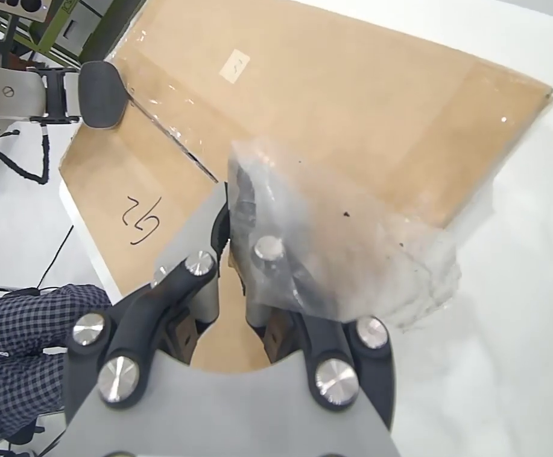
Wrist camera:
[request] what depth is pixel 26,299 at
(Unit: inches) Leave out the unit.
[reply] 30.5
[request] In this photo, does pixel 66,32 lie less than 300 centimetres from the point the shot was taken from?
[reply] Yes
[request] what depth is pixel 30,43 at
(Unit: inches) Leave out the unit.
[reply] 41.5
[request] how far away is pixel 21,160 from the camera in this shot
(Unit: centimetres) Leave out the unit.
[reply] 187.2
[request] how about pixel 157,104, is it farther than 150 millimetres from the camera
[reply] Yes
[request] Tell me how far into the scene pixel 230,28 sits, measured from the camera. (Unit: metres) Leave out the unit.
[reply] 0.195
